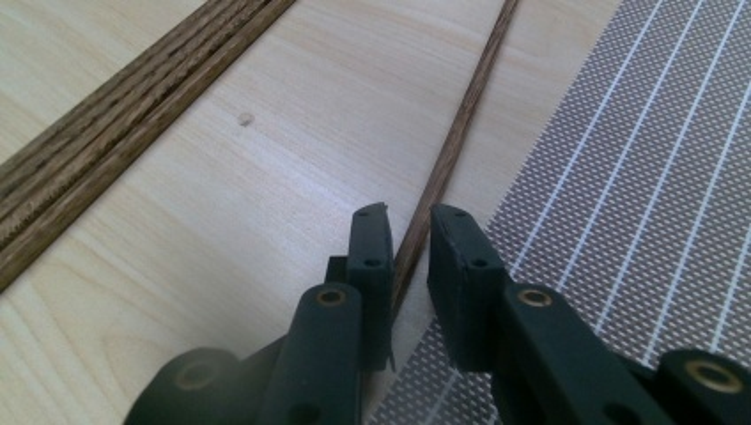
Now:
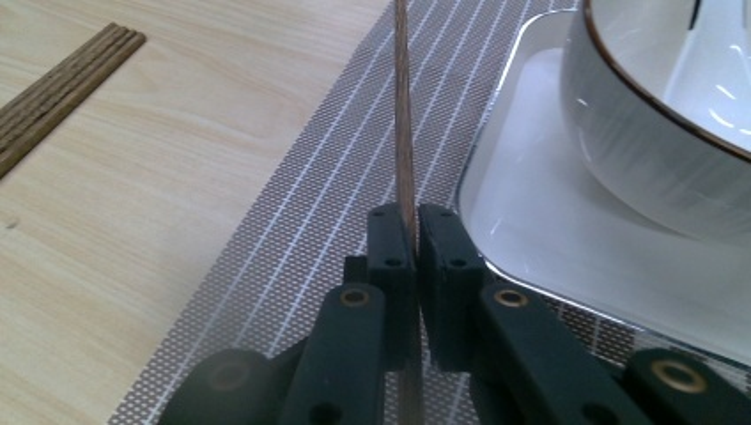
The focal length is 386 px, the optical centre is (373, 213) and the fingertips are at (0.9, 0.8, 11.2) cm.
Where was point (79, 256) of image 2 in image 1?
[329, 168]
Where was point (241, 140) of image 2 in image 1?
[510, 56]
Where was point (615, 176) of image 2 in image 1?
out of view
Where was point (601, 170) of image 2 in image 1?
out of view
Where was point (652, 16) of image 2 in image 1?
out of view
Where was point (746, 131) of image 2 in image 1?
out of view
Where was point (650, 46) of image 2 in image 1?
out of view
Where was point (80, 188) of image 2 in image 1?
[318, 89]
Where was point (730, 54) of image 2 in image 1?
out of view
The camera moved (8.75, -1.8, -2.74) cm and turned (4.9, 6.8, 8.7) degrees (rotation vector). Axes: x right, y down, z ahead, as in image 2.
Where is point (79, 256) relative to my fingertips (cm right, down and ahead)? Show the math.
Match in image 1: (329, 168)
Lens distortion: small
Without the rotation = (329, 168) rotated by (-4.9, -6.8, -8.7) degrees = (278, 211)
Disparity in x = 278 − 79 = 199 px
Pixels from centre = 278 − 373 = -95 px
Depth = (focal length × move right − pixels from centre × move ahead) ÷ disparity = (386 × 8.75 − (-95) × (-2.74)) ÷ 199 = (3377.5 − 260.3) ÷ 199 = 3117.2 ÷ 199 = 15.7 cm
Right of the camera ≈ -12.1 cm
Down from the camera ≈ 1.8 cm
From the fingertips = (right, down, depth) − fingertips = (-12.1, 1.8, 15.7) − (0.9, 0.8, 11.2) = (-13.0, 1.0, 4.5) cm
Is that point where the fingertips would close? no
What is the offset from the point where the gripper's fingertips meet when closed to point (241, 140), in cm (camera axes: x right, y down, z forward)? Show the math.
Match in image 1: (510, 56)
Lens distortion: small
Without the rotation = (510, 56) rotated by (-4.9, -6.8, -8.7) degrees = (436, 83)
Disparity in x = 436 − 241 = 195 px
Pixels from centre = 436 − 373 = 63 px
Depth = (focal length × move right − pixels from centre × move ahead) ÷ disparity = (386 × 8.75 − 63 × (-2.74)) ÷ 195 = (3377.5 − (-172.62)) ÷ 195 = 3550.12 ÷ 195 = 18.2 cm
Right of the camera = (x − centre x) × depth ÷ focal length = (241 − 373) × 18.2 ÷ 386 = -6.2 cm
Down from the camera = (y − centre y) × depth ÷ focal length = (140 − 213) × 18.2 ÷ 386 = -3.4 cm
From the fingertips = (right, down, depth) − fingertips = (-6.2, -3.4, 18.2) − (0.9, 0.8, 11.2) = (-7.1, -4.2, 7.0) cm
Is that point where the fingertips would close? no
